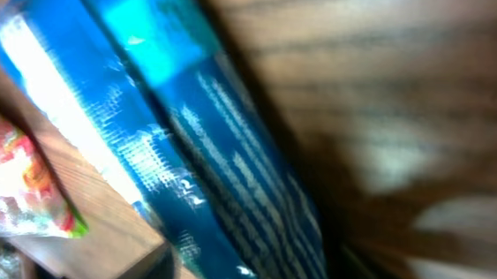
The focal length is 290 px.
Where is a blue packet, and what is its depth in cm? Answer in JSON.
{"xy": [114, 59], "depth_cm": 5.9}
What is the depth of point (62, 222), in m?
0.225
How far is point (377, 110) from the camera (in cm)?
6.5
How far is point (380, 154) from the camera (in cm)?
7.1
